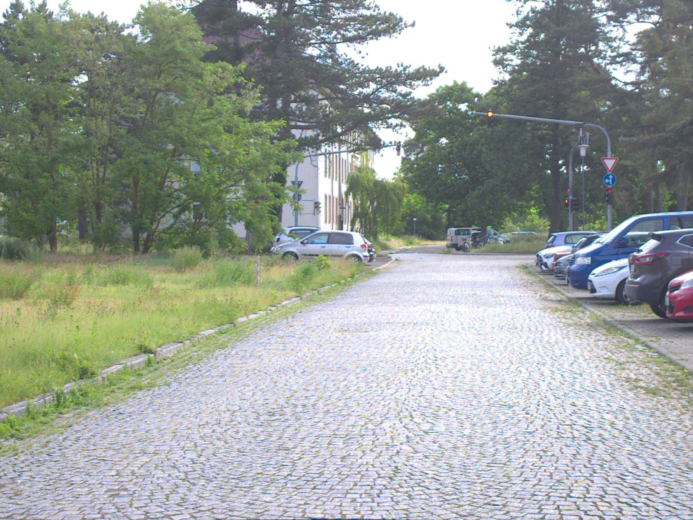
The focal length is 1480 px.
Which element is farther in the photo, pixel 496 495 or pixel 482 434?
pixel 482 434

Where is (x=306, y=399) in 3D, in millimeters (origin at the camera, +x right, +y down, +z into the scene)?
(-352, 1224, 13141)

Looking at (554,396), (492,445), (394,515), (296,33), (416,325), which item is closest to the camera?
(394,515)

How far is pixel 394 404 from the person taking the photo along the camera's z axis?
12400 millimetres

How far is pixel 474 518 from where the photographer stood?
774 cm

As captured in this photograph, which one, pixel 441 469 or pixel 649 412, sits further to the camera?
pixel 649 412

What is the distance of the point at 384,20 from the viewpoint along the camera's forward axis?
79990mm

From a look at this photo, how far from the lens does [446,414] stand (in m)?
11.7

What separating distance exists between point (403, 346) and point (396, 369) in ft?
10.8

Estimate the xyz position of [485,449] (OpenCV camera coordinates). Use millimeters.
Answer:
(927, 1253, 9930)

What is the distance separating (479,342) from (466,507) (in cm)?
1133

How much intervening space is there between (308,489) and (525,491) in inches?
48.8

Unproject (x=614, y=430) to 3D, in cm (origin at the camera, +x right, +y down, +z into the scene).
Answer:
(197, 125, 1094)

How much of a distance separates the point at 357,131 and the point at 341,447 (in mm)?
66124

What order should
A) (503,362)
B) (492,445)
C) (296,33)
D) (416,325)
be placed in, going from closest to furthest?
(492,445) → (503,362) → (416,325) → (296,33)

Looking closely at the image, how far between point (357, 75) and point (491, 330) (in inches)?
2148

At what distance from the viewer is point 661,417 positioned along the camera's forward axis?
1190cm

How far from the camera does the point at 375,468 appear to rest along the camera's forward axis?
9.10 m

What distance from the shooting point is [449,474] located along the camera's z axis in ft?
29.1

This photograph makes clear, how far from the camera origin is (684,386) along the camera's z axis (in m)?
15.0

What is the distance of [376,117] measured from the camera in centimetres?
7431

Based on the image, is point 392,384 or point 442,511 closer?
point 442,511

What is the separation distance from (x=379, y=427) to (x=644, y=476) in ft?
7.95
